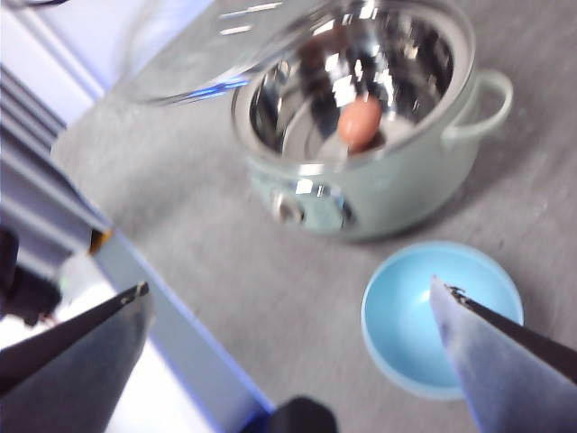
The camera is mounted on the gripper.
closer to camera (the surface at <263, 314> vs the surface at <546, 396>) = surface at <546, 396>
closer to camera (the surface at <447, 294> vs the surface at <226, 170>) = surface at <447, 294>
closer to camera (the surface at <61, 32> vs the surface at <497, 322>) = surface at <497, 322>
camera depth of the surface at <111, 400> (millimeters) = 106
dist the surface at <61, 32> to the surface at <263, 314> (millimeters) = 1159
